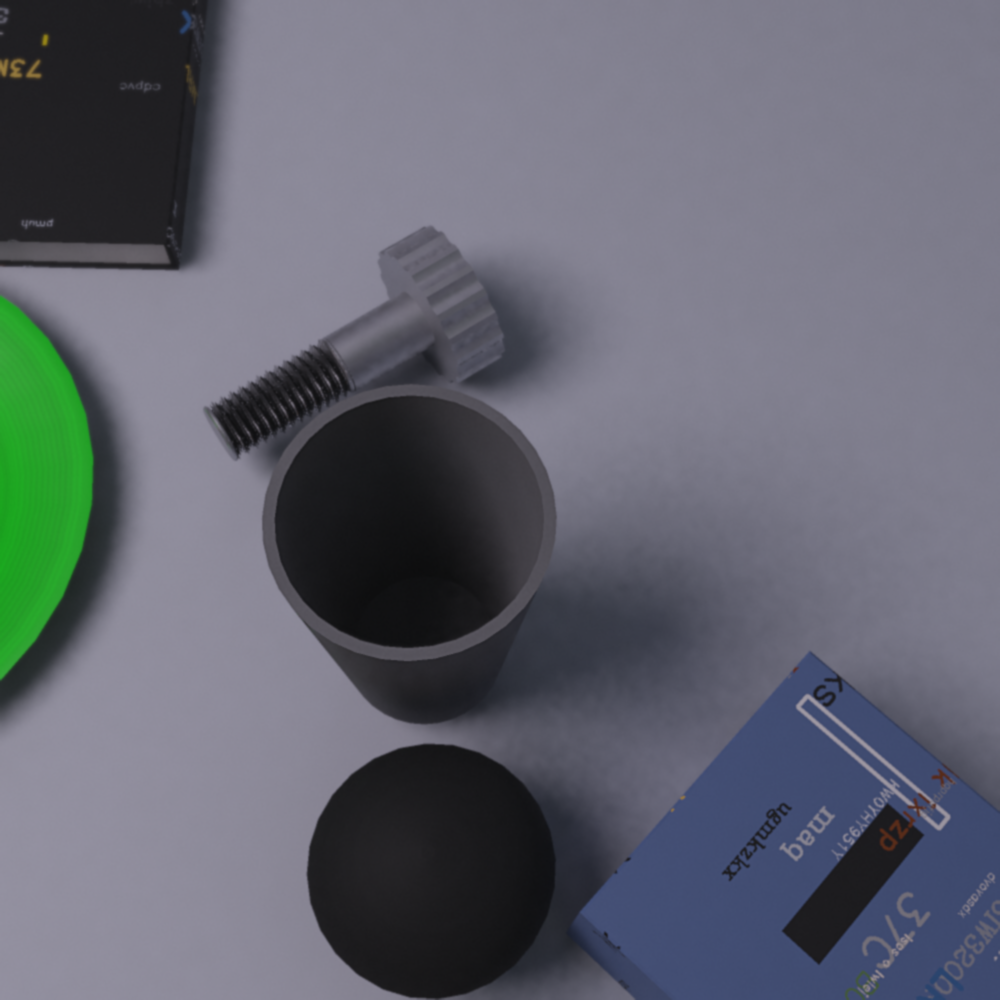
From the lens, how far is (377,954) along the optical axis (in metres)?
0.370

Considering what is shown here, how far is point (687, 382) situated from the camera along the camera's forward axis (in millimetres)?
488

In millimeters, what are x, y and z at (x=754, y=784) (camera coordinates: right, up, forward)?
(65, -73, 378)

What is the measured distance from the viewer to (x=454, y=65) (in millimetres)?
531

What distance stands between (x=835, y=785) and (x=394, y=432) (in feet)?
0.474

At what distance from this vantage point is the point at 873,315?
0.498 m

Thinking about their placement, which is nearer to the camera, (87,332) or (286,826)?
(286,826)

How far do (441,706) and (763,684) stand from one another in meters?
0.104

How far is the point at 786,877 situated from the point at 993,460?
0.582 ft

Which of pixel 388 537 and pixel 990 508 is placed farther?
pixel 990 508

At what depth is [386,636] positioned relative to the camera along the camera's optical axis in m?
0.451

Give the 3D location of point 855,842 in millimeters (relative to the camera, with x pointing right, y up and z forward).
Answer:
(90, -87, 373)

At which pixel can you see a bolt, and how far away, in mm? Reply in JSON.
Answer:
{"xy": [374, 343], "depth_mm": 454}

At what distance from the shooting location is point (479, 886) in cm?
36.7

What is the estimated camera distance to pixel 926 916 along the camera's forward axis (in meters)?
0.366

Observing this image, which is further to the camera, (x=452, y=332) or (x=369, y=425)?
(x=452, y=332)

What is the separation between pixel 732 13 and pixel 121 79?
221mm

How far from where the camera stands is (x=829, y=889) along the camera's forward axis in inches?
14.51
